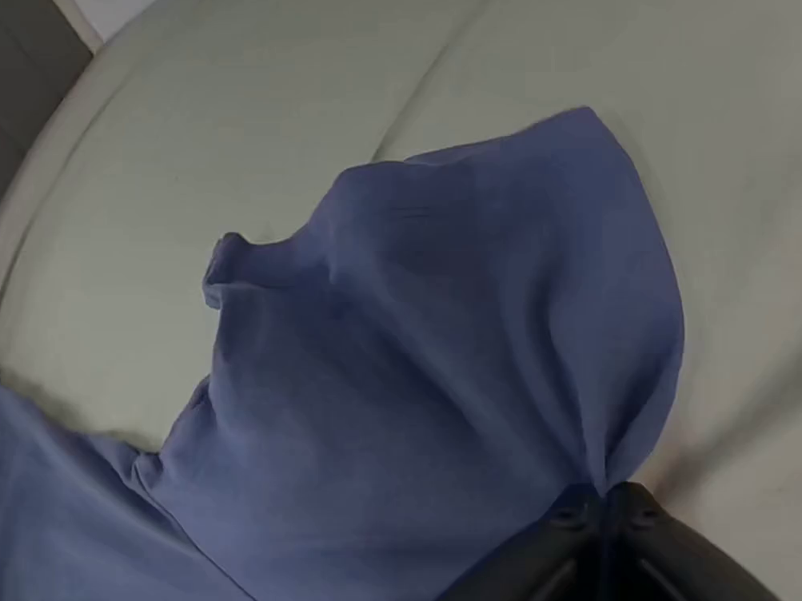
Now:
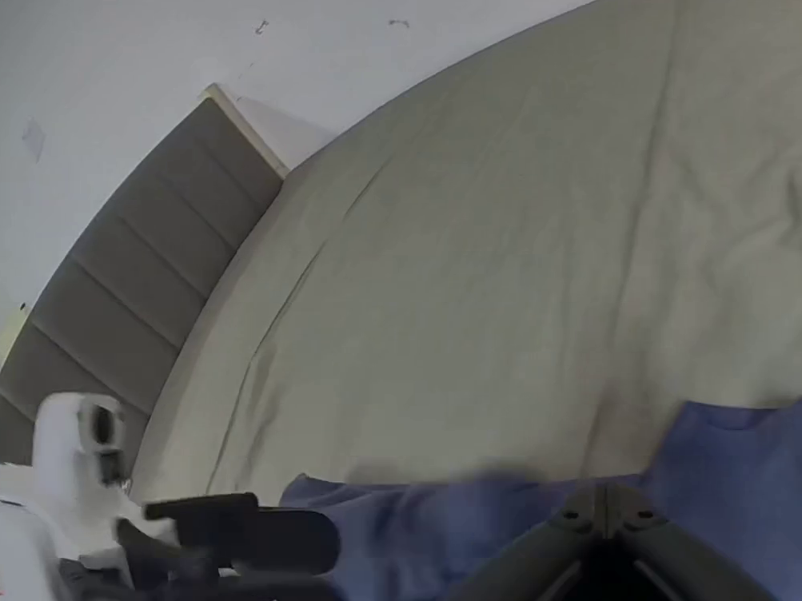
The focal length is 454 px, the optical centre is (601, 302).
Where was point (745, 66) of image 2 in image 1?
[646, 0]
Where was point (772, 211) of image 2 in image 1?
hidden
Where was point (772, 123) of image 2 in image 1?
[652, 187]
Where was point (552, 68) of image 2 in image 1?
out of view
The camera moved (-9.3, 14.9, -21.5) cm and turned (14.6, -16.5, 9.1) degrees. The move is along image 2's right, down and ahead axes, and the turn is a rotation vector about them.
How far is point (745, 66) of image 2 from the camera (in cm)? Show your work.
Same point in image 1: (646, 0)
Lens distortion: too large to triangulate
Depth ≈ 43.4 cm
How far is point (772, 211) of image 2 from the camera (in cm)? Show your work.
Same point in image 1: hidden, so can't triangulate
Depth ≈ 29.7 cm
